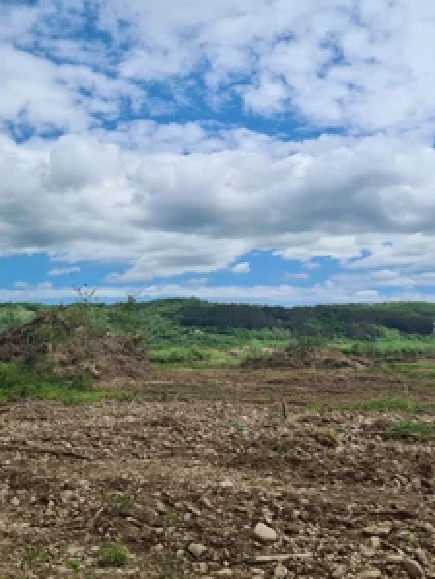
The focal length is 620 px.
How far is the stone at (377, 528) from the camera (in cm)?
607.8
